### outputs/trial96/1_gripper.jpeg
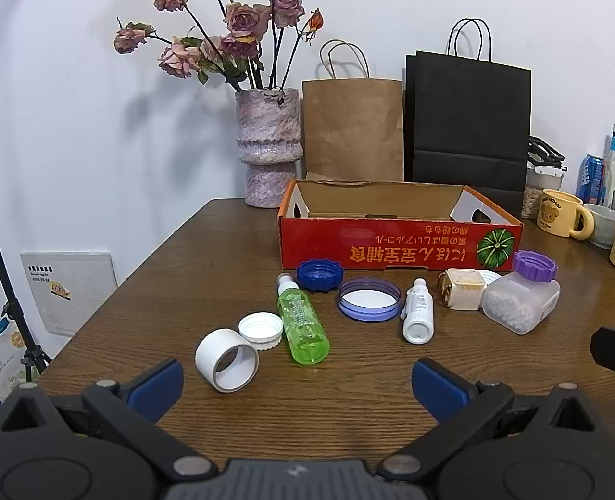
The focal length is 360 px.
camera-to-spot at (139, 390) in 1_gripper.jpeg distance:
10 cm.
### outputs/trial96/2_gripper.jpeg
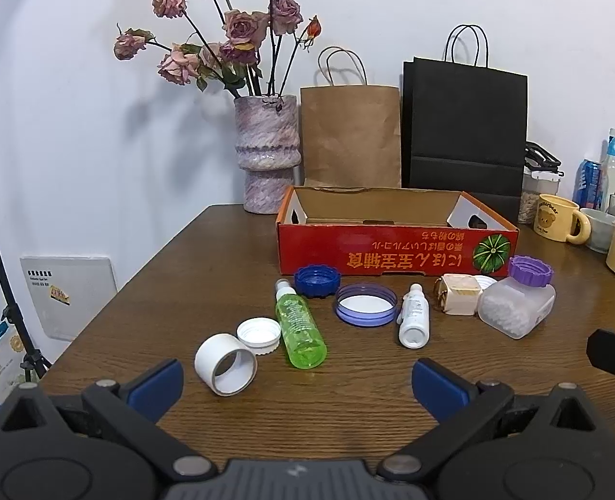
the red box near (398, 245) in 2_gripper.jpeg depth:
44 cm.
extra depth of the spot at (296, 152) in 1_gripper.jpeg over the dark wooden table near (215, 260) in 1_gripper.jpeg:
20 cm.
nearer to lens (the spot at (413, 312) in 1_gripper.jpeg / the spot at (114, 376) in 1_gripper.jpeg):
The spot at (114, 376) in 1_gripper.jpeg.
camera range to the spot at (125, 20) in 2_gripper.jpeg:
68 cm.
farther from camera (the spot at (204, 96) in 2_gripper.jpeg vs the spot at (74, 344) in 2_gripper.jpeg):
The spot at (204, 96) in 2_gripper.jpeg.
